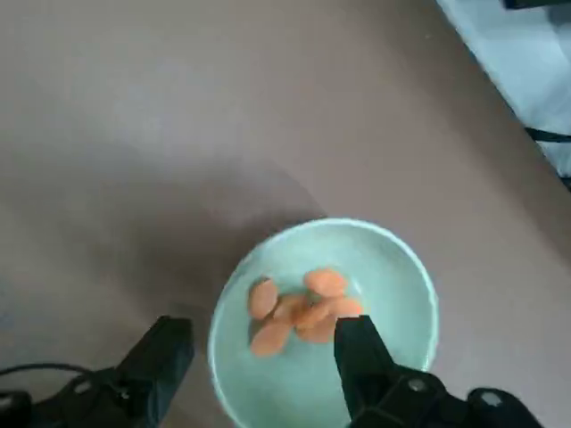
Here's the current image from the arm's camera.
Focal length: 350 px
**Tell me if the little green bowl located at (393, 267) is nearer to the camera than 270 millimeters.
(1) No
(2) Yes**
2

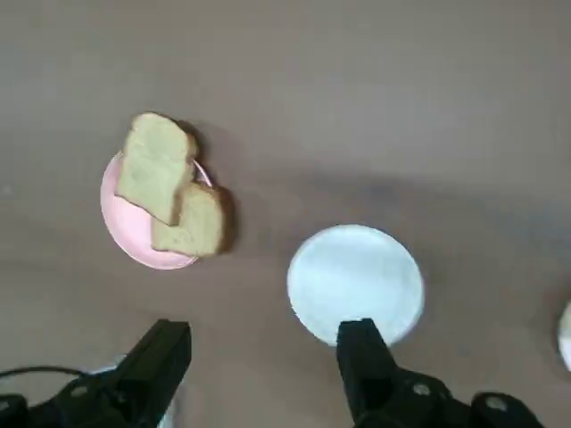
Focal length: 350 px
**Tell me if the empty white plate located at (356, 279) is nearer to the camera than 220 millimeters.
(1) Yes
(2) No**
2

